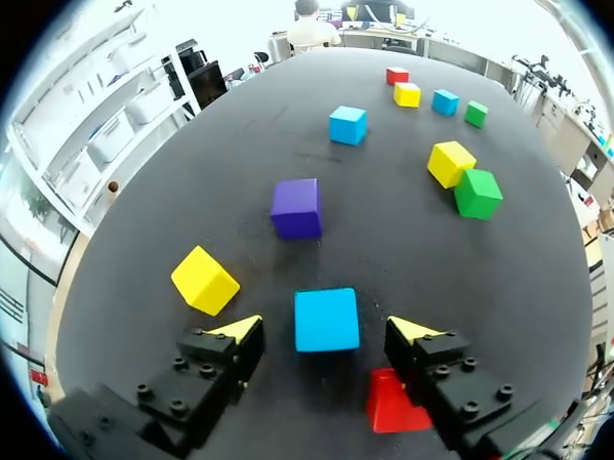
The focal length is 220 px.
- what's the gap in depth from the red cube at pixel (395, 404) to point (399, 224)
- Point (399, 224) sits 0.08 m further back.
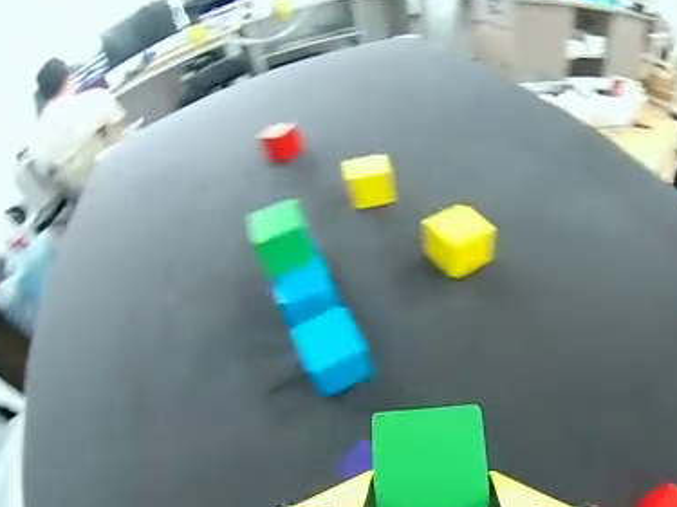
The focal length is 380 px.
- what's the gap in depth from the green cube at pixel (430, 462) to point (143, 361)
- Point (143, 361) sits 0.17 m further back.
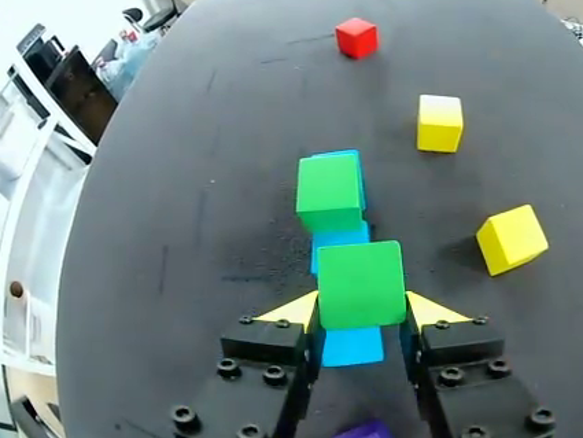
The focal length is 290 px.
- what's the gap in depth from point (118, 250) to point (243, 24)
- Point (243, 24) sits 0.12 m further back.
